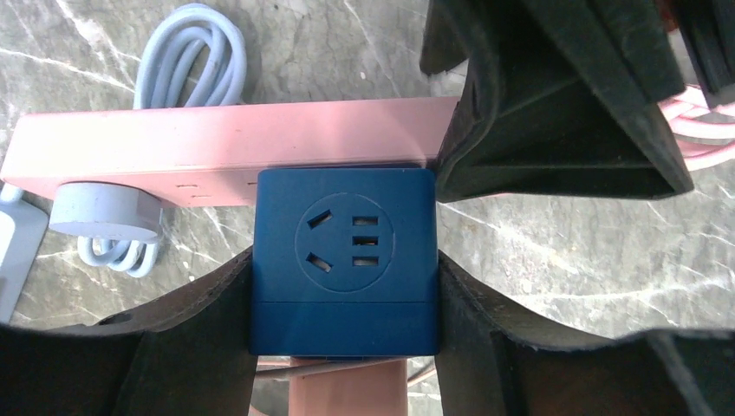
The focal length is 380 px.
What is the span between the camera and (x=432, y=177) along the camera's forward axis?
122 millimetres

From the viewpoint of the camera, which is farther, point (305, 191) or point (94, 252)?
point (94, 252)

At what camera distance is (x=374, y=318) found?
0.11 metres

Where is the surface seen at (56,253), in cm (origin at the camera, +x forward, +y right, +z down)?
(26.4, -22.1, 3.1)

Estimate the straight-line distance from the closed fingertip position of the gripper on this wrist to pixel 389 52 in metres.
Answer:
0.14

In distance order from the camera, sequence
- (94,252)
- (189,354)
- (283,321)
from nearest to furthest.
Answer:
(189,354) → (283,321) → (94,252)

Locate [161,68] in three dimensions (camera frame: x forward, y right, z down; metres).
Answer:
(0.236, -0.130, -0.090)

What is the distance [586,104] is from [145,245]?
0.869 ft

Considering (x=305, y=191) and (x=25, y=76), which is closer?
(x=305, y=191)

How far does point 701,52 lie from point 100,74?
0.30m

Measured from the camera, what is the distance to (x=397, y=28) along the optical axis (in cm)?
22.8

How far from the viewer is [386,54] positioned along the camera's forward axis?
23.1 centimetres

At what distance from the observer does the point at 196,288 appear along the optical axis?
9.8 centimetres

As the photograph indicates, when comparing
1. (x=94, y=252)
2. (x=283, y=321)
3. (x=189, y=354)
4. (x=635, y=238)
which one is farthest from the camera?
(x=94, y=252)

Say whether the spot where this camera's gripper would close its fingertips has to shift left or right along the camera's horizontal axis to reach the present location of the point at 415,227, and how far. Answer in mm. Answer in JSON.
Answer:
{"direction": "right", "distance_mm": 21}

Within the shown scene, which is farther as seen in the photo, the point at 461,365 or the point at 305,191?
the point at 305,191

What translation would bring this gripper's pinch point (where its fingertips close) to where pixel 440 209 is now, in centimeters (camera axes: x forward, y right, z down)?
(9.2, 5.4, -1.8)

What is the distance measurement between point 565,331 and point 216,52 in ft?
0.77

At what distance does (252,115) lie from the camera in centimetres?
13.3

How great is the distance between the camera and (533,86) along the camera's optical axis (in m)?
0.07

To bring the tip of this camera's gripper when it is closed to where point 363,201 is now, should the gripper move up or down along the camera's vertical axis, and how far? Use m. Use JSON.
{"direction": "up", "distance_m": 0.020}

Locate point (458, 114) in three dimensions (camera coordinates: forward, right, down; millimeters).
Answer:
(104, 25, -27)

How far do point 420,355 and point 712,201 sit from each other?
0.777 feet

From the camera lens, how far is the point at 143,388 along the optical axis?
6.1 cm

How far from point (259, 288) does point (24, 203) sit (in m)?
0.25

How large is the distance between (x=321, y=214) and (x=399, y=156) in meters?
0.03

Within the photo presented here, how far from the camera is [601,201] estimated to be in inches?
9.20
